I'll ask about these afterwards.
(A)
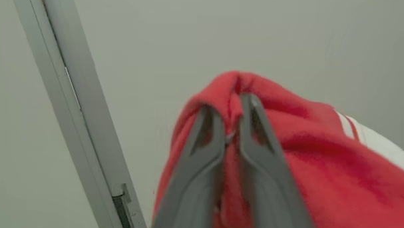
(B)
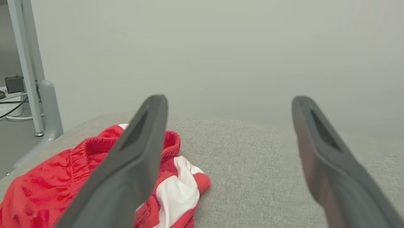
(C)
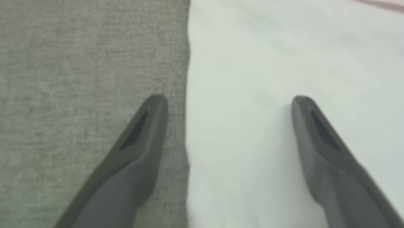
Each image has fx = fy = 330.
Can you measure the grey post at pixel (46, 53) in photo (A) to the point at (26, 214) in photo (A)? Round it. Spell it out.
eight inches
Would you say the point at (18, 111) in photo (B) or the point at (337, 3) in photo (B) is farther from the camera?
the point at (18, 111) in photo (B)
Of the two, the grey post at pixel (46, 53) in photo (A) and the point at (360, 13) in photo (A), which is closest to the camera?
the grey post at pixel (46, 53) in photo (A)
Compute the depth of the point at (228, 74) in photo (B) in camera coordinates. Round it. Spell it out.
twenty-nine inches
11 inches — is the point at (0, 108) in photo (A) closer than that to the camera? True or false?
false
